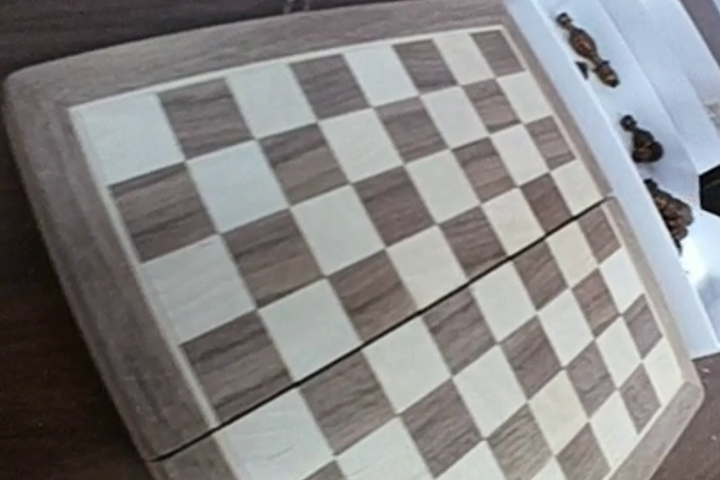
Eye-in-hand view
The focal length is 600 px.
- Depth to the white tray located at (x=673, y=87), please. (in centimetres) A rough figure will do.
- 47 centimetres
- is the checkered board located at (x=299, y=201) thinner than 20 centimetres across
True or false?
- true
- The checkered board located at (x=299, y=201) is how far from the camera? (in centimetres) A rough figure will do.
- 22 centimetres
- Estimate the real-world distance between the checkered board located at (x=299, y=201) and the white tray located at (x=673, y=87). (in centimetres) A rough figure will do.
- 39 centimetres
